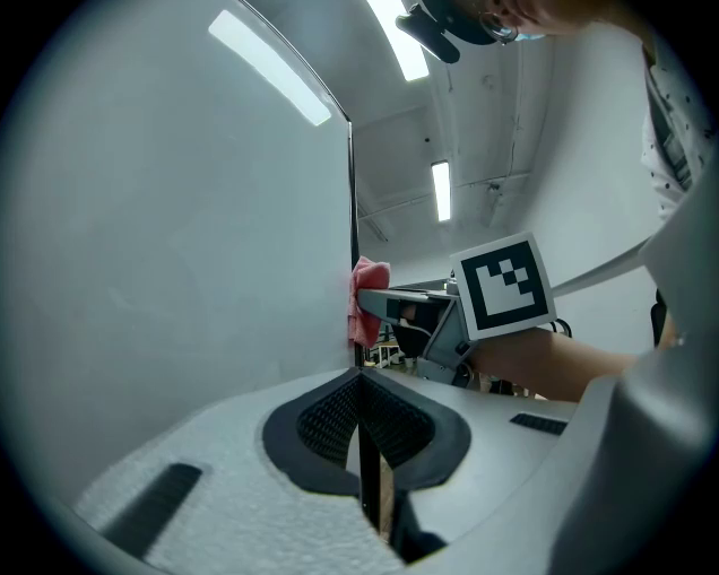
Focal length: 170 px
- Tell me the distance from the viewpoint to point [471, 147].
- approx. 64.9 inches
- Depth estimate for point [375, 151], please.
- approx. 77.6 inches
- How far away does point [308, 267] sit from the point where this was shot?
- approx. 6.5 inches
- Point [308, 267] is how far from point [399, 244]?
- approx. 159.6 inches
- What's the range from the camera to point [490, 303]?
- approx. 3.9 inches
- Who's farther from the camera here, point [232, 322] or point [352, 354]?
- point [352, 354]
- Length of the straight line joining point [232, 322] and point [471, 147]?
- approx. 115.2 inches
